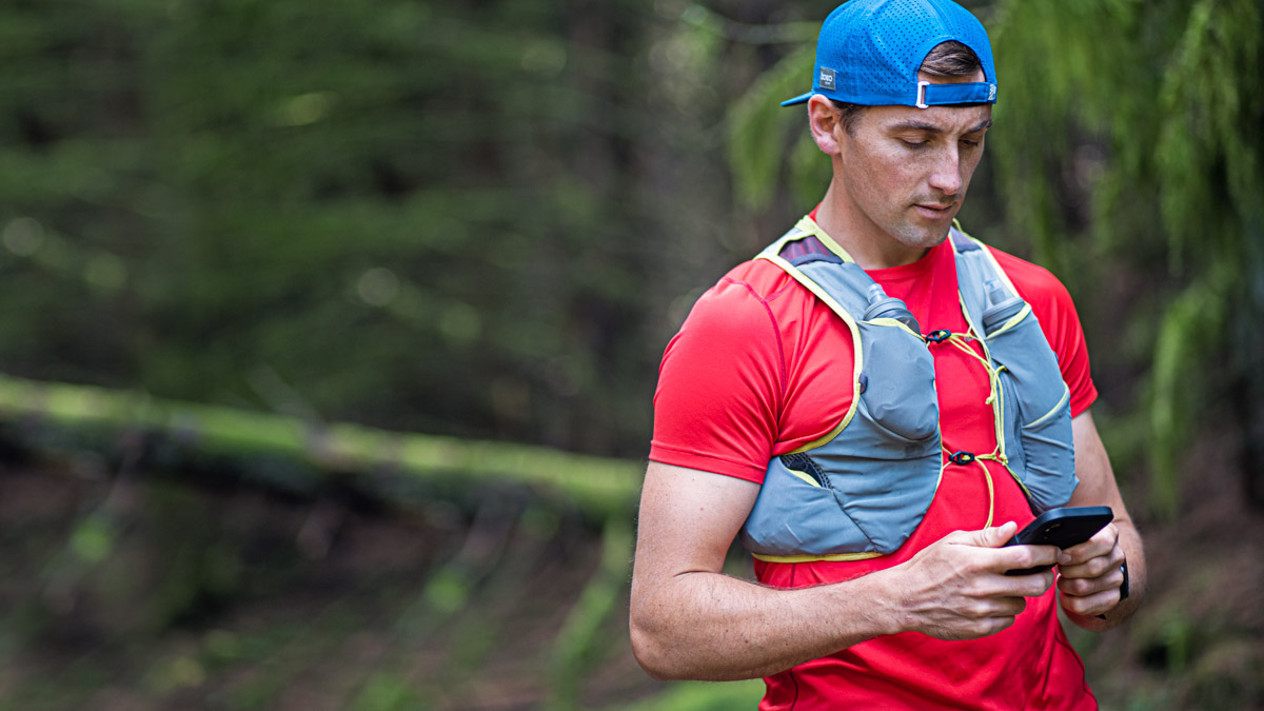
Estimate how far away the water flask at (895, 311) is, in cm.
428.5
